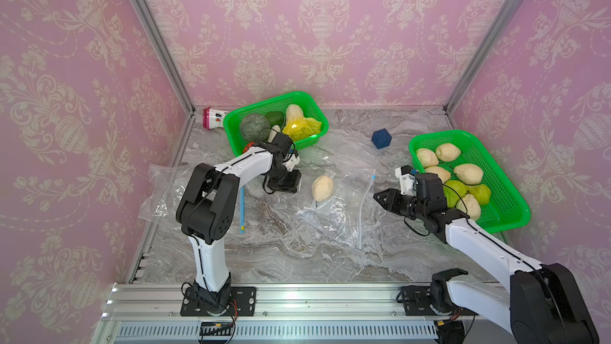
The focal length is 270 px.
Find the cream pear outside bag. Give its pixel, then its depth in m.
(428, 159), 0.985 m
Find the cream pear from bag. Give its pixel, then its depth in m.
(467, 173), 0.943 m
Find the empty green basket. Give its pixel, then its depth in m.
(505, 210), 0.886 m
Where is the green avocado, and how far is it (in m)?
(275, 117), 1.114 m
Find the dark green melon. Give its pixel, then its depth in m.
(255, 127), 1.015 m
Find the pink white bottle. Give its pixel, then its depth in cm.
(212, 118), 109.4 cm
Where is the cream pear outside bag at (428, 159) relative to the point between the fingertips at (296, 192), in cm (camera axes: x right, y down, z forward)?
47.7, -11.0, 4.7
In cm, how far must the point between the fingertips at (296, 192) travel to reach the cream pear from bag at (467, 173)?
59.9
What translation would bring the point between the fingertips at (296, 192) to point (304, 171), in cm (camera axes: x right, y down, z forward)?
2.6, -6.2, 8.4
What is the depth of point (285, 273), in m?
0.804
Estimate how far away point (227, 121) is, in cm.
105.0
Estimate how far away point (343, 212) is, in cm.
84.7
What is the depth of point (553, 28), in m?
0.751
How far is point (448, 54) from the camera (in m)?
1.047
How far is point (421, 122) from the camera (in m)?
1.179
